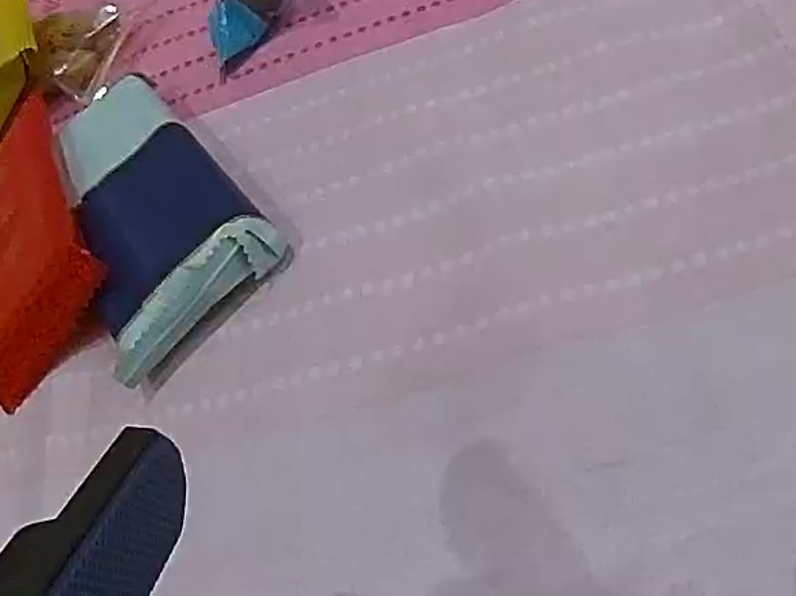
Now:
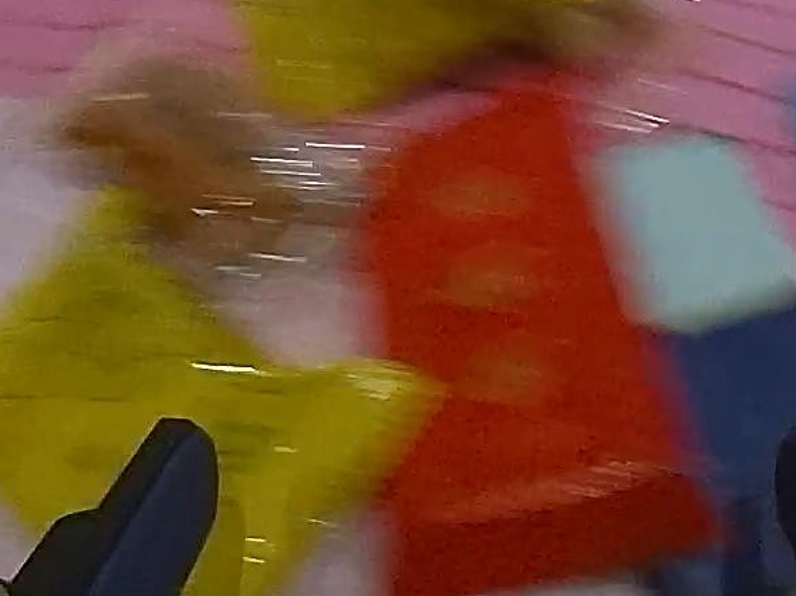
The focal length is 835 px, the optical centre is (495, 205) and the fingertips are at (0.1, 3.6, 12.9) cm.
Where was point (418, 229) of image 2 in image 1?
out of view
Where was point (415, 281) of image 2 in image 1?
out of view
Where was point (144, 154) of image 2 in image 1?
out of view
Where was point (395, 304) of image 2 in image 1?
out of view
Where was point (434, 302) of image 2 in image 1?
out of view
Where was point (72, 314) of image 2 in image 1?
out of view
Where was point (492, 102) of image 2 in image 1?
[15, 132]
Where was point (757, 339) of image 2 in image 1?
[133, 171]
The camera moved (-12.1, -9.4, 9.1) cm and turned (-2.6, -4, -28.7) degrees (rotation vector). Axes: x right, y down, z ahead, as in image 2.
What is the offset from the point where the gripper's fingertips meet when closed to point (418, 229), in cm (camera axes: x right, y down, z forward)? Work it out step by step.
Same point in image 1: out of view, so can't triangulate
Estimated depth: about 16.3 cm
Right of the camera = (x - centre x) * depth / focal length = (418 - 495) * 16.3 / 835 = -1.5 cm
Down from the camera = (y - centre y) * depth / focal length = (229 - 205) * 16.3 / 835 = 0.5 cm
From the fingertips = (right, down, depth) - fingertips = (-1.5, 0.5, 16.3) - (0.1, 3.6, 12.9) = (-1.6, -3.1, 3.4) cm
Between the fingers? no
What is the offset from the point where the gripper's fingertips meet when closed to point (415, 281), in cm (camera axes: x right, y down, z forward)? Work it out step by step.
Same point in image 1: out of view, so can't triangulate
Estimated depth: about 15.6 cm
Right of the camera = (x - centre x) * depth / focal length = (415 - 495) * 15.6 / 835 = -1.5 cm
Down from the camera = (y - centre y) * depth / focal length = (281 - 205) * 15.6 / 835 = 1.4 cm
From the fingertips = (right, down, depth) - fingertips = (-1.5, 1.4, 15.6) - (0.1, 3.6, 12.9) = (-1.6, -2.2, 2.7) cm
Between the fingers? no
